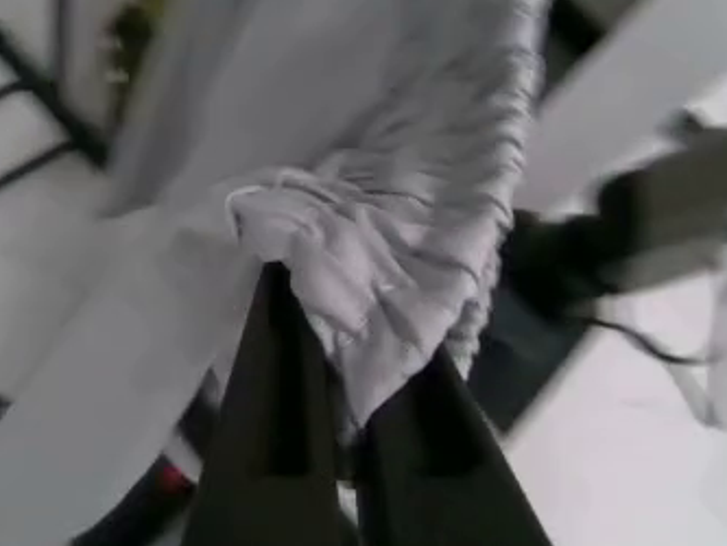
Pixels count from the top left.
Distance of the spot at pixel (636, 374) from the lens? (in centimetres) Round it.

144 centimeters.

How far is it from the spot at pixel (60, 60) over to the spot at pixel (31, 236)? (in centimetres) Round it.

Around 28 centimeters.

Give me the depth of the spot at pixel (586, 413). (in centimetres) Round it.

135 centimeters, roughly.

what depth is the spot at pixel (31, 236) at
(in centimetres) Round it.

Looks like 105 centimeters.

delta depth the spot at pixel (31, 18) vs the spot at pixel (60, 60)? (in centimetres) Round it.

By about 19 centimeters.

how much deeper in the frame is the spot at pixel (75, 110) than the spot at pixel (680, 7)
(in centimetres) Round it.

31 centimeters.

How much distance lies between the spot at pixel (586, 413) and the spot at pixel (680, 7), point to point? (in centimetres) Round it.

About 75 centimeters, straight-line.

